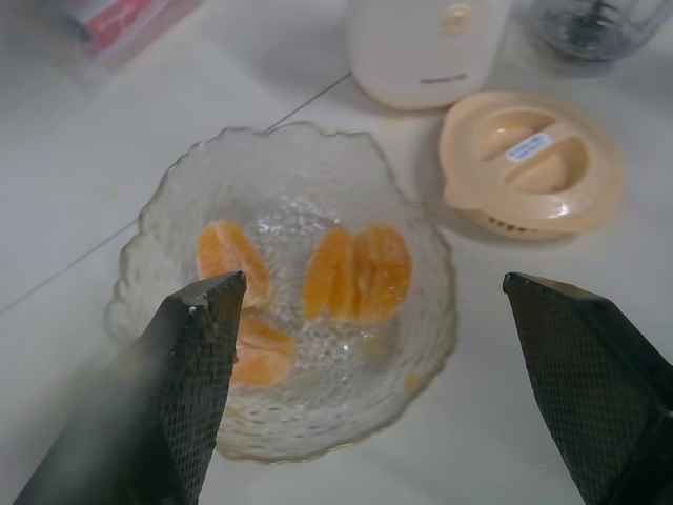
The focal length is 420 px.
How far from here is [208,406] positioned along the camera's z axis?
7.3cm

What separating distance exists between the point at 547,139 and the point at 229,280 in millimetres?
285

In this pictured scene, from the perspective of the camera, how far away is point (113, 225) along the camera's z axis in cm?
29.4

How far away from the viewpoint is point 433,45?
29.8 centimetres

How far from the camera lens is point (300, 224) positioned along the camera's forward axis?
27.6cm

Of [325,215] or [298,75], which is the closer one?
[325,215]

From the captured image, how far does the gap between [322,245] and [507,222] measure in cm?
12.5

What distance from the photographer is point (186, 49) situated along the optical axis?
393mm

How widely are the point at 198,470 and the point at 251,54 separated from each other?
0.395 m

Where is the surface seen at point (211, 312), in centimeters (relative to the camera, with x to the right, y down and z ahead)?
(-2.2, 1.1, 7.5)

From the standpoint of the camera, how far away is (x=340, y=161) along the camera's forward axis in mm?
267

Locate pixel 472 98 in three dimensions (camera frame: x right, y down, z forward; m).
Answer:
(0.111, -0.124, 0.325)

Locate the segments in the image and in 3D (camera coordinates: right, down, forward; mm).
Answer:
[358,268], at (15, 9, 257)

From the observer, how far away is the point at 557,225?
274 mm

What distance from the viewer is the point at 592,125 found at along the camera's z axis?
30.7 cm

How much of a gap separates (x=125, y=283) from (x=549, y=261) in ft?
0.836

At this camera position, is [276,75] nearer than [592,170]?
No

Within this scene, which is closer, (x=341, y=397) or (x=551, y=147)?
(x=341, y=397)
